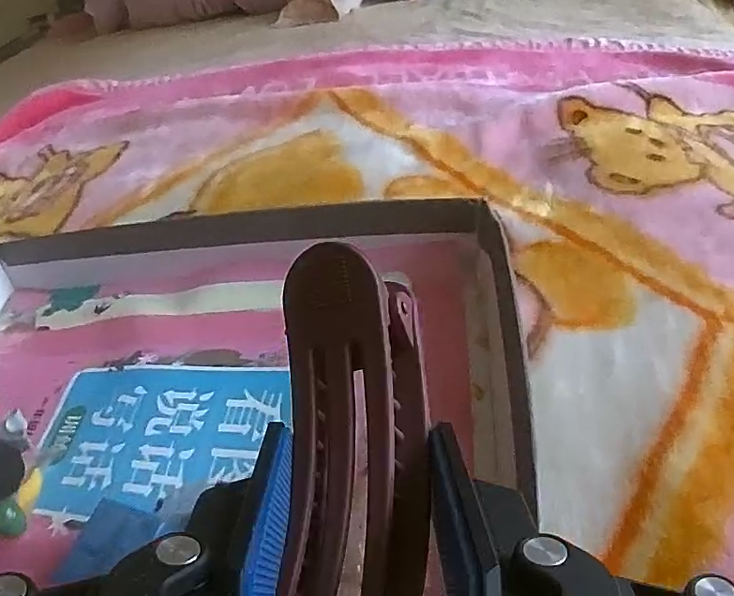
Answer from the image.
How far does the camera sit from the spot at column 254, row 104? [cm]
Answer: 50.5
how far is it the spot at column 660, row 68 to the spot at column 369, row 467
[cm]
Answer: 56.3
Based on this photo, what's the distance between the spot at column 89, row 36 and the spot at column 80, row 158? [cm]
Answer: 119.5
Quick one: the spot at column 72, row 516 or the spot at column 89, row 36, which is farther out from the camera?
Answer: spot at column 89, row 36
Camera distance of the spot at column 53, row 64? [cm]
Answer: 116.0
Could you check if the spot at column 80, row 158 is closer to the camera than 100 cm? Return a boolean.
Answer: true
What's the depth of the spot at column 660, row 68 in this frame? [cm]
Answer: 50.3
